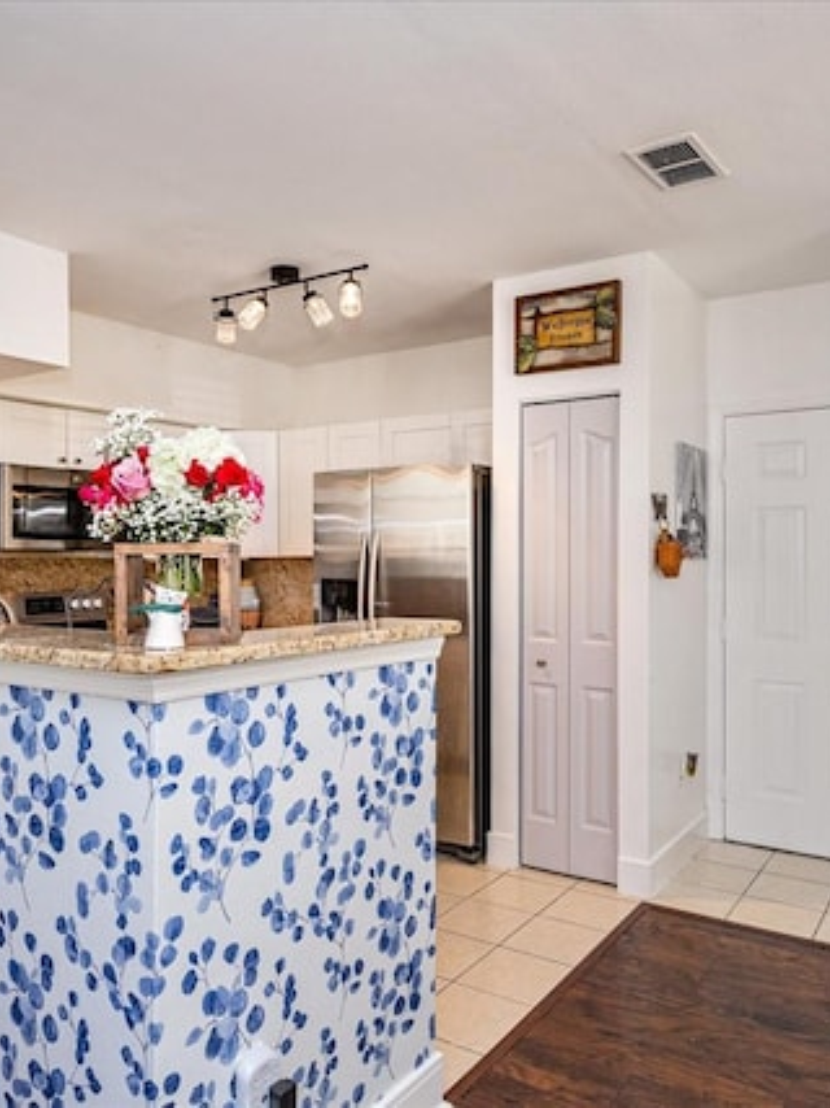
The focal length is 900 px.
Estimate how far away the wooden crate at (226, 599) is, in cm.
179.5
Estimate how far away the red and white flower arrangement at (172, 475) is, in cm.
181.6
